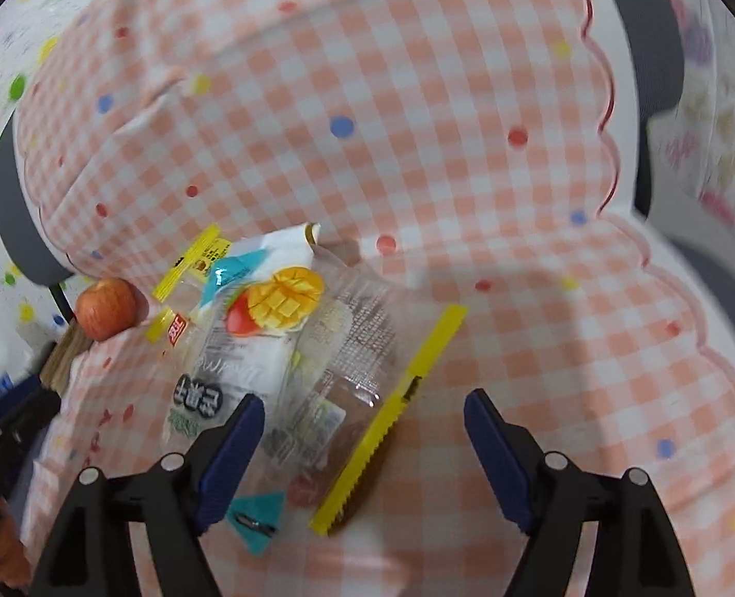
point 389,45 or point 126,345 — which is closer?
point 389,45

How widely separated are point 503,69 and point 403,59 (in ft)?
0.207

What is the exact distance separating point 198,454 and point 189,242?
0.218 meters

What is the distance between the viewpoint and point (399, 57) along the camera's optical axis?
0.496 feet

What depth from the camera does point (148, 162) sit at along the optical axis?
0.599 feet

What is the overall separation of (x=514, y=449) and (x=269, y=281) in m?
0.134

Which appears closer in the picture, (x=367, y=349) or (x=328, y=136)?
(x=367, y=349)

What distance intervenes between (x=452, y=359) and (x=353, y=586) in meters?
0.114

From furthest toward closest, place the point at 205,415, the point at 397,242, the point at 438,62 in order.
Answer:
the point at 397,242 > the point at 438,62 > the point at 205,415

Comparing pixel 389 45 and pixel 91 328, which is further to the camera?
pixel 91 328

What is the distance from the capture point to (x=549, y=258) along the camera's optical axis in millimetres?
188

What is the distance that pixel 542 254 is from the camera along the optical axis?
192 mm

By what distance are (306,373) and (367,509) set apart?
63 mm

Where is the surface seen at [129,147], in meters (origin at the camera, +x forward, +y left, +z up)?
(0.168, 0.175, 0.116)

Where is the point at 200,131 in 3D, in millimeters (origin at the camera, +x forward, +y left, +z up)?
(179, 116, 120)

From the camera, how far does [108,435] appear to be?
0.158 metres

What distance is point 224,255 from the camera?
0.205 meters

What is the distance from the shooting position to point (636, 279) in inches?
5.89

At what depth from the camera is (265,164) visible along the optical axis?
20.1 centimetres

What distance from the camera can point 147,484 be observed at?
0.177 ft

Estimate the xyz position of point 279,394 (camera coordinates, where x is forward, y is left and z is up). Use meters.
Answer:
(0.128, 0.038, -0.041)

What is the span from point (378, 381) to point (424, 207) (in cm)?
14.6

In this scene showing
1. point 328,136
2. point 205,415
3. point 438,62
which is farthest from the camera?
point 328,136
